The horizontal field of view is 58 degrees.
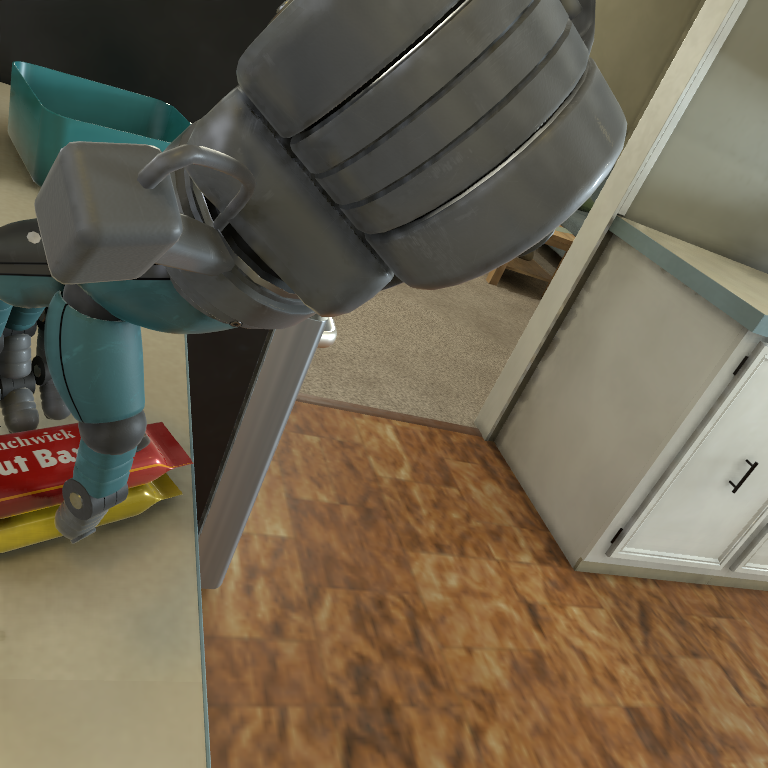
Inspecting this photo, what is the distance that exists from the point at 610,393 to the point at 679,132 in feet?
2.668

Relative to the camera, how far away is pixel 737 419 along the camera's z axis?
187.3 cm

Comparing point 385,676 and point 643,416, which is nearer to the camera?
point 385,676

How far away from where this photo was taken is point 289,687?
4.484 ft

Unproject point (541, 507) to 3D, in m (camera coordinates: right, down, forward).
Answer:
(0.518, 0.407, 2.284)

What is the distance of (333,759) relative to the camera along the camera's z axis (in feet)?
4.183

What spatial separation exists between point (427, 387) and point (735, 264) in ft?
3.856

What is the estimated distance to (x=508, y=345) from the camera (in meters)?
3.577

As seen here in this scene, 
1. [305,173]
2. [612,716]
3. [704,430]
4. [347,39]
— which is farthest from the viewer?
[704,430]

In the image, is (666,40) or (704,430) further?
(666,40)

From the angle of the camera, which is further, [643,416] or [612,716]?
[643,416]

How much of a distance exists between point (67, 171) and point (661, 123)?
2.267 metres

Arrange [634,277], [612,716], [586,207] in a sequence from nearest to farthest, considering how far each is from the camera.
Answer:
[612,716], [634,277], [586,207]

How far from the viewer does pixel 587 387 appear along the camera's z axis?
2198 mm

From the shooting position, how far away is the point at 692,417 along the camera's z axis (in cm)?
183.9

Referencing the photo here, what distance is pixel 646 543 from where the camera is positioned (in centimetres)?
208.0

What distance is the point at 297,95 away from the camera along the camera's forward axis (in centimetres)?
14.6

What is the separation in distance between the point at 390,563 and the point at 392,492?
306 millimetres

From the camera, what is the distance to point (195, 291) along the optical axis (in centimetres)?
19.9

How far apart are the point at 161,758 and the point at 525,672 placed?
157.6cm

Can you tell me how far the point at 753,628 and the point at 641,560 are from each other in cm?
47.9

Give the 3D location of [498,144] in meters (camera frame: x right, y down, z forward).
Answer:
(0.024, -0.050, 0.145)

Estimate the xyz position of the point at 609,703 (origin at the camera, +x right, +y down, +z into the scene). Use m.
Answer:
(0.545, 0.772, 1.677)
